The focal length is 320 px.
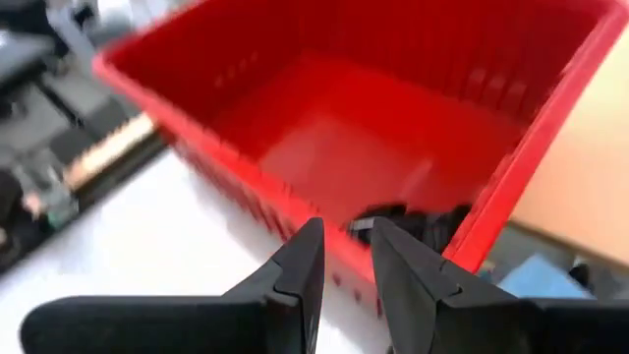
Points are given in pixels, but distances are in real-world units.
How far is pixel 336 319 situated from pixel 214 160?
0.263m

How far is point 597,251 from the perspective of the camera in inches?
14.77

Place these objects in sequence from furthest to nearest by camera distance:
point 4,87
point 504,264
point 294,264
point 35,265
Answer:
point 4,87 → point 35,265 → point 504,264 → point 294,264

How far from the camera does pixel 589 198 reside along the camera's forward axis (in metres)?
0.414

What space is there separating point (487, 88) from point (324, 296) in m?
0.409

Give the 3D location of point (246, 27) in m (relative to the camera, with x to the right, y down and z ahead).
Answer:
(-0.131, -0.283, 0.595)

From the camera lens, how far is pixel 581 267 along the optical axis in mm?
379

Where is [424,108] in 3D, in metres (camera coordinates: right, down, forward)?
(0.192, -0.124, 0.566)

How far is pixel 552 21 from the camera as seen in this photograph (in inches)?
15.26

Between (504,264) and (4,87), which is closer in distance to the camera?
(504,264)

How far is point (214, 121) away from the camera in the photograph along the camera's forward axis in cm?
64.4

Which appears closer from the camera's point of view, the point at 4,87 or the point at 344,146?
the point at 344,146

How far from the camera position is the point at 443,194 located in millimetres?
460

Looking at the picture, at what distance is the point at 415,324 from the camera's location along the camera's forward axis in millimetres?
70

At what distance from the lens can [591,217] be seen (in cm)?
39.8

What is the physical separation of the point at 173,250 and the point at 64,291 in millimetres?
186

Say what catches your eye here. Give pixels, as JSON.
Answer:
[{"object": "dark cloth", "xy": [408, 225]}]

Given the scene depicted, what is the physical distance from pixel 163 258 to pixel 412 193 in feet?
1.361
